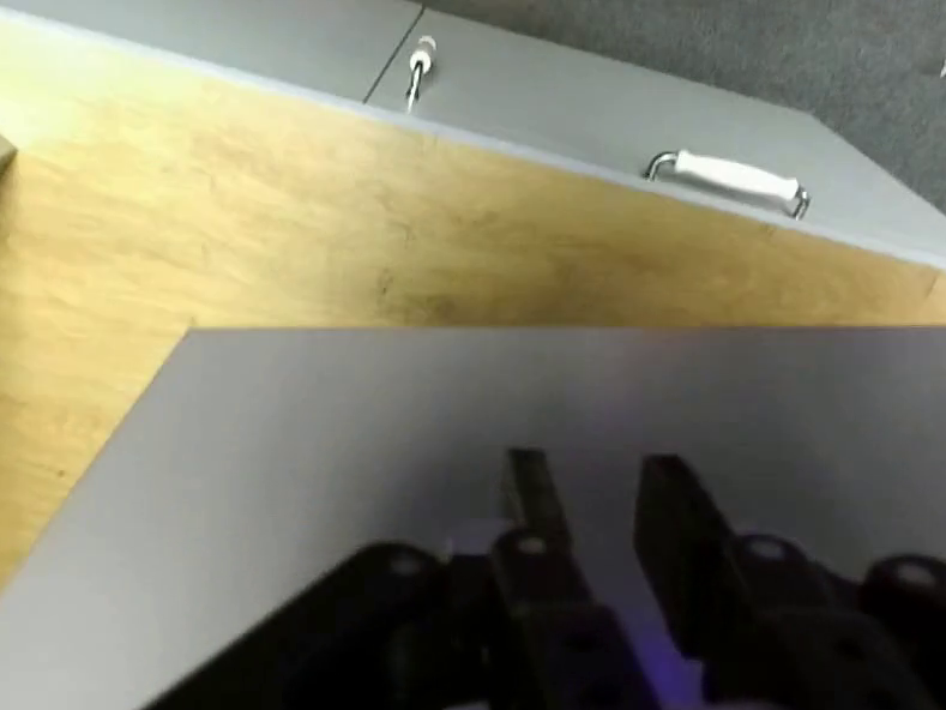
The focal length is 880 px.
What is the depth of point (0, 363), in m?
0.75
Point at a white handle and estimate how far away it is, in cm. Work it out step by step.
Location: (740, 178)
Edges: (654, 160), (809, 201)
Apparent size = √((809 - 654)² + (201 - 160)²) = 160 px
Actual size ≈ 13.8 cm
Distance from the camera = focal length × actual size / apparent size = 880 × 13.8 / 160 = 75.9 cm
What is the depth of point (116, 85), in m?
0.62
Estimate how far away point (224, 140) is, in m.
0.64
